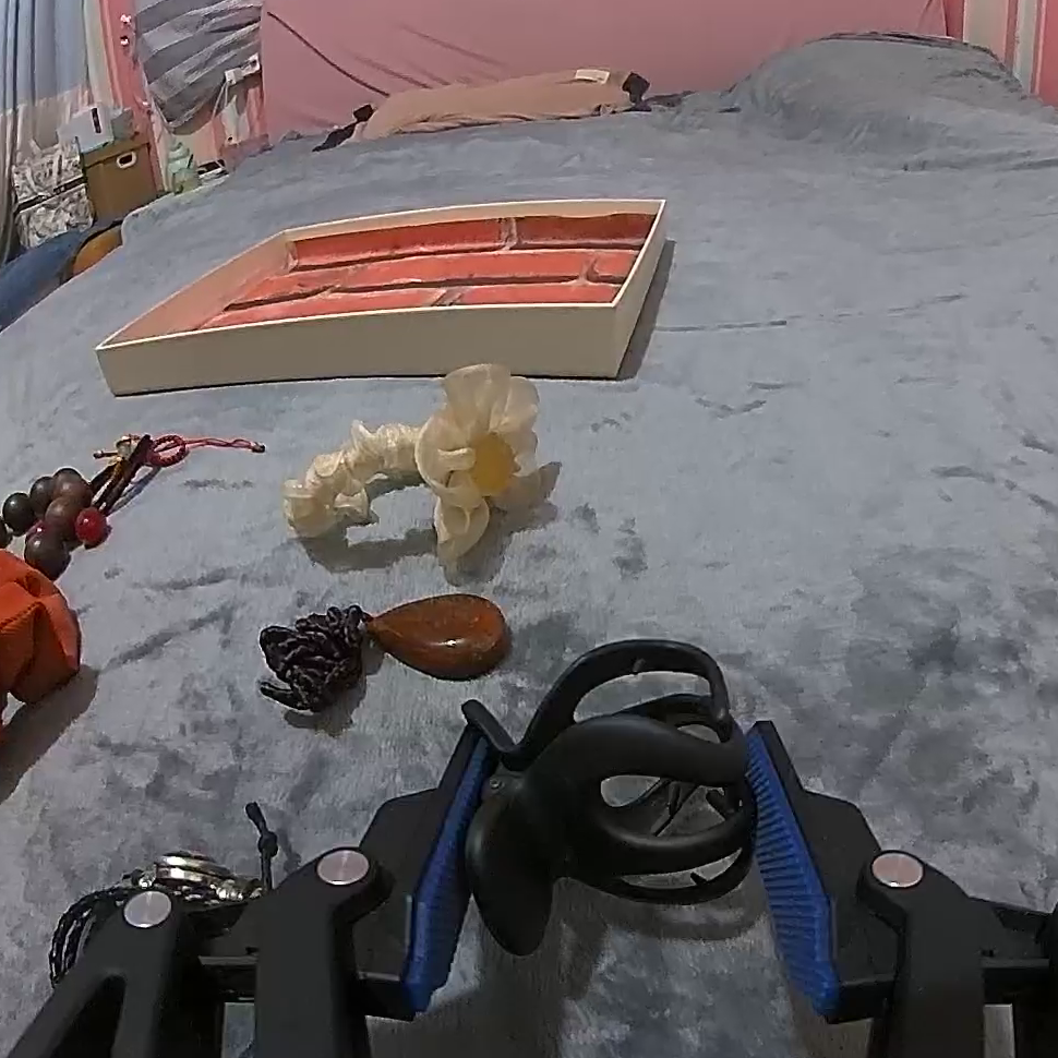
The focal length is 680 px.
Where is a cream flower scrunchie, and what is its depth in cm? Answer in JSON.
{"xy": [476, 449], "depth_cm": 19.6}
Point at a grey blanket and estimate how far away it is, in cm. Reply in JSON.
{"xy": [1038, 473], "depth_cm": 23.1}
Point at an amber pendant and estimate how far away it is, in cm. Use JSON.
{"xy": [451, 636], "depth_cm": 17.6}
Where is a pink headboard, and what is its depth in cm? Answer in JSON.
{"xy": [687, 11], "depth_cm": 134.5}
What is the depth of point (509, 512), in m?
0.226
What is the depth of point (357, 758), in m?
0.157
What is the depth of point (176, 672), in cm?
17.1
